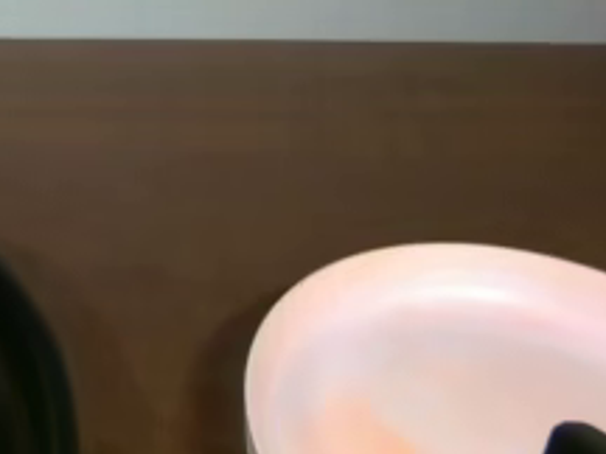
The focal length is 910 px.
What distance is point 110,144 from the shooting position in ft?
1.635

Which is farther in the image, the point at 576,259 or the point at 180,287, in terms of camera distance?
the point at 576,259

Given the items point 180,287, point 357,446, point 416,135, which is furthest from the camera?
point 416,135

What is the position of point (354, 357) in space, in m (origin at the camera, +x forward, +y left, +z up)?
(0.346, -0.016, -0.046)

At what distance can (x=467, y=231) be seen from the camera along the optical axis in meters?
0.461

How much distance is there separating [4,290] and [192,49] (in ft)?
1.015

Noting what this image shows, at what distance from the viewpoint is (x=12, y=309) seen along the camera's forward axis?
13.49 inches

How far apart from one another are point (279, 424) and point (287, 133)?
0.814 feet

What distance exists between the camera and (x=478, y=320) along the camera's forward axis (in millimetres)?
371

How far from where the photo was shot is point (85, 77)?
0.566 meters

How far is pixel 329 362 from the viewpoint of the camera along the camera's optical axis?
33.9cm

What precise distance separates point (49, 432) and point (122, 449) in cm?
3.1

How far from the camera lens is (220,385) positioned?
13.84 inches

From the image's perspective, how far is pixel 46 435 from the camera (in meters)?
0.300

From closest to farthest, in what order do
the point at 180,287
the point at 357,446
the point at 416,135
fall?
the point at 357,446 → the point at 180,287 → the point at 416,135

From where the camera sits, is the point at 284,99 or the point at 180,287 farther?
the point at 284,99

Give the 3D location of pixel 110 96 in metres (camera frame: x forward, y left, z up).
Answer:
(0.545, 0.117, 0.079)

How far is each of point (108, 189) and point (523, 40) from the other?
35.6 centimetres

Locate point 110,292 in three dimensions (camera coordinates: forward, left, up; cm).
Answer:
(38.9, 8.3, -2.9)

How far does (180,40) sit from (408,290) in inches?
12.76

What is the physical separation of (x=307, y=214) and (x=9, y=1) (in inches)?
11.46

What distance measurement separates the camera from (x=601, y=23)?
0.688 meters
